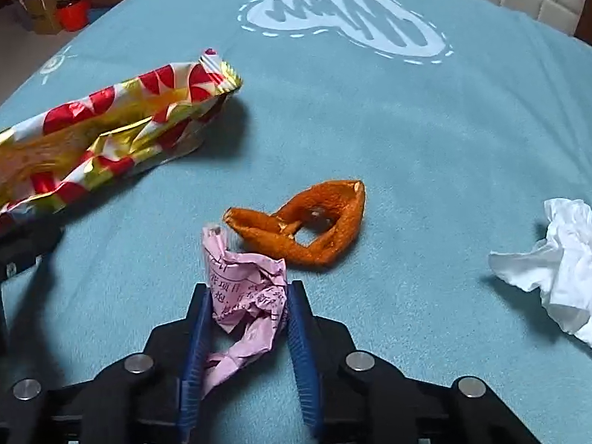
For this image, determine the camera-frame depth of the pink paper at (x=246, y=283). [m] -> Its depth is about 0.118 meters.
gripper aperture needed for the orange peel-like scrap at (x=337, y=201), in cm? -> Around 2.8 centimeters across.
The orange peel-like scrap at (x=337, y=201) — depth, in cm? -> Its depth is about 13.6 centimeters.
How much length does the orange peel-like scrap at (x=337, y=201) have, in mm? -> 43 millimeters end to end.
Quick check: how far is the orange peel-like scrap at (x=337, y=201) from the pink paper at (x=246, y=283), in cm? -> Close to 4.6 centimeters.
